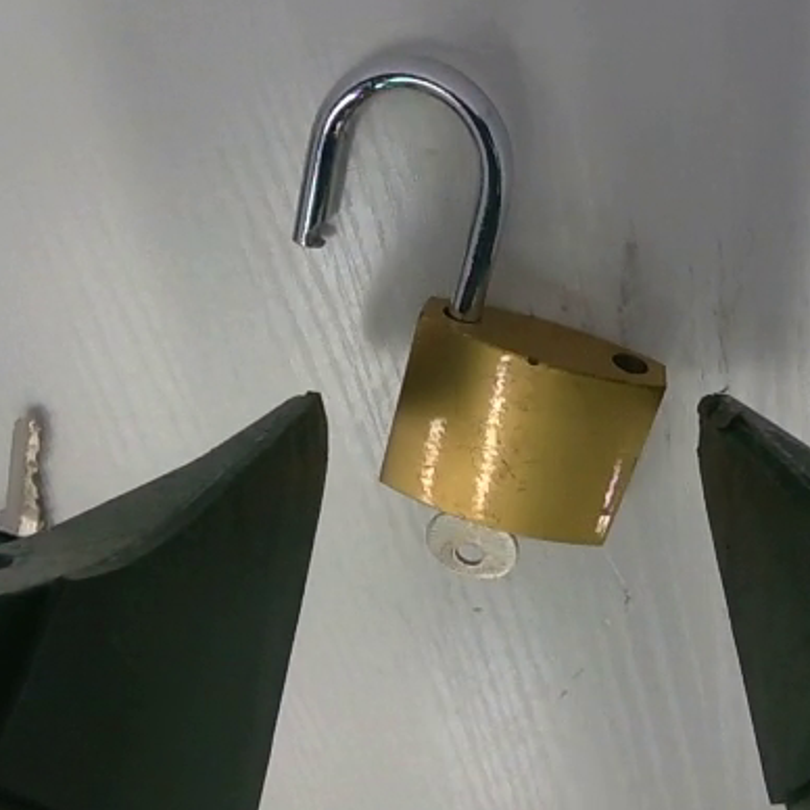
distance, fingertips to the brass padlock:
0.4 cm
